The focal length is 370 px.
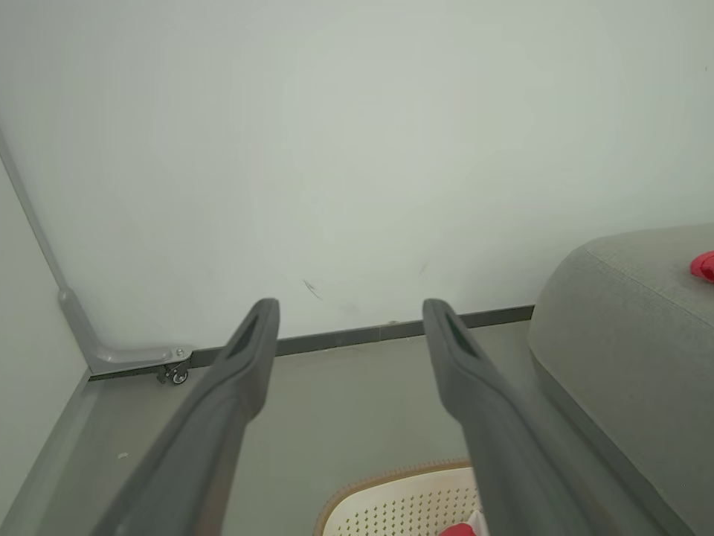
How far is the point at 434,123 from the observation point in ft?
2.364

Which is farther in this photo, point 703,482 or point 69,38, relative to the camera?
point 69,38

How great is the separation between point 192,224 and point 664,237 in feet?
2.792

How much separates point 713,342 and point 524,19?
0.615 meters

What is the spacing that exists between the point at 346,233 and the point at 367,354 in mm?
310

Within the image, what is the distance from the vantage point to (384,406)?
2.509ft

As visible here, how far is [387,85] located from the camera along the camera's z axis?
672 mm

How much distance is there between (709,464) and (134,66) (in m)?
0.976

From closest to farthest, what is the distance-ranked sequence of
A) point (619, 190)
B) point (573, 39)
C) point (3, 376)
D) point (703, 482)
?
point (703, 482)
point (3, 376)
point (573, 39)
point (619, 190)

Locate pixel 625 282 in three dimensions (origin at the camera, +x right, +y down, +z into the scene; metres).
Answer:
(0.391, 0.021, 0.523)

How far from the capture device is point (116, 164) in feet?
2.142

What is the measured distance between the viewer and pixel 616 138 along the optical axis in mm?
807

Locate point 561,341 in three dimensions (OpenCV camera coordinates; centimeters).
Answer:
(35.6, 12.8, 63.4)

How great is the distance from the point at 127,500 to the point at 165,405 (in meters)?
0.852

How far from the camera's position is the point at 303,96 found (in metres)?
0.657

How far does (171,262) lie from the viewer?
0.757m

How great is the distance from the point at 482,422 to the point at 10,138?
33.87 inches

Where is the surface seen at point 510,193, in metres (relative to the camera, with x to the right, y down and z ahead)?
(0.350, -0.171, 0.826)

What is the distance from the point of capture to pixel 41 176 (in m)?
0.636

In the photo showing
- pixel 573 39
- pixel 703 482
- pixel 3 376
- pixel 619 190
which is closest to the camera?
pixel 703 482

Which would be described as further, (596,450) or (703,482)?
(596,450)

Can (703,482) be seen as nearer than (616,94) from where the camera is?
Yes

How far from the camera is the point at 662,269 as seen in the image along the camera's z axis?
501mm
